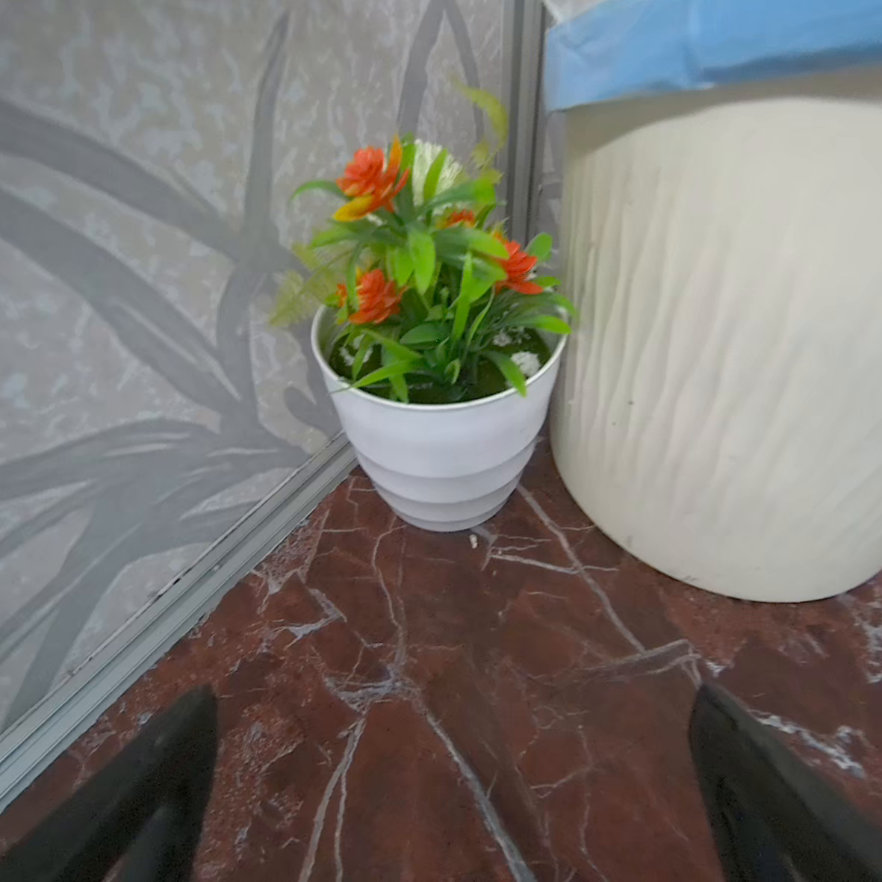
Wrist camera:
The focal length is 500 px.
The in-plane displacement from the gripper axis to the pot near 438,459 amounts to 0.1 inches to the left and 1.2 inches down.
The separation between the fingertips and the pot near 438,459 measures 6.0 inches.
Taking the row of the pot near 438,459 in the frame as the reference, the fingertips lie below it.
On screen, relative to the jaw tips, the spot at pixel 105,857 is lower.
